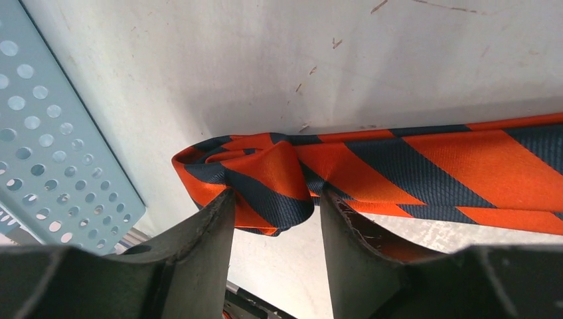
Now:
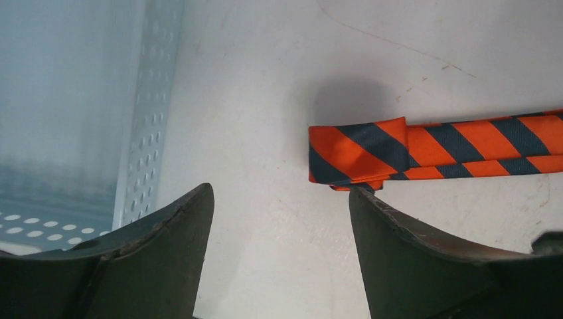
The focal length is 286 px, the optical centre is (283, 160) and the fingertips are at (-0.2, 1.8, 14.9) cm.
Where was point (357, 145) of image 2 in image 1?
[222, 185]
